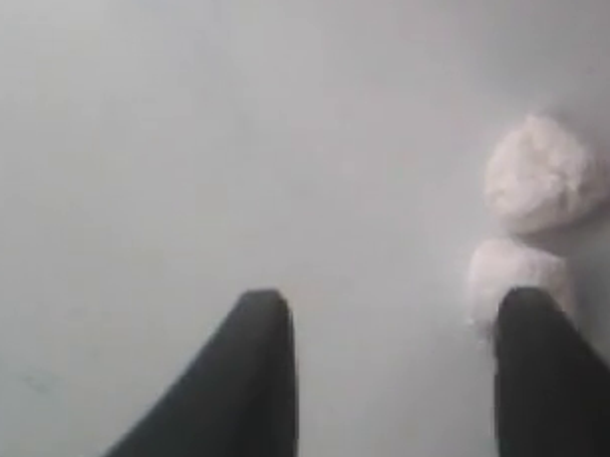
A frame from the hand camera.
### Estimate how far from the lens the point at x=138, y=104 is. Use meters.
0.17

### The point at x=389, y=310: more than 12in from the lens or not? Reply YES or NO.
NO

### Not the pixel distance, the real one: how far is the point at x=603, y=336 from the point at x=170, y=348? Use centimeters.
7

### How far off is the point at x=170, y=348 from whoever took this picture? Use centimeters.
17

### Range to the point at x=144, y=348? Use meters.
0.17

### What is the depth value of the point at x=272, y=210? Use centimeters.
16

